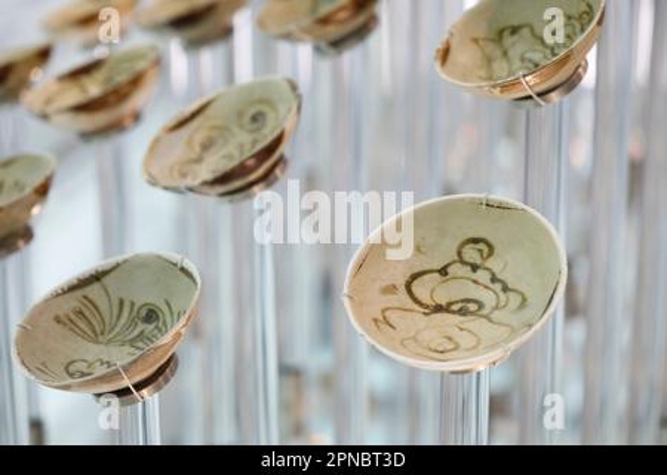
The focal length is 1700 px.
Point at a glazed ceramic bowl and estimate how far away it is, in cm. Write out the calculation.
Pixel: (457, 284)
Edge pixels: (347, 310), (563, 254)
Apparent size = √((563 − 347)² + (310 − 254)²) = 223 px
True size ≈ 15.0 cm
Distance from the camera = focal length × true size / apparent size = 1700 × 15.0 / 223 = 114.3 cm
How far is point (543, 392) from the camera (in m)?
1.356
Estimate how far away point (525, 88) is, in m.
1.184
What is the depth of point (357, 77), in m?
1.548
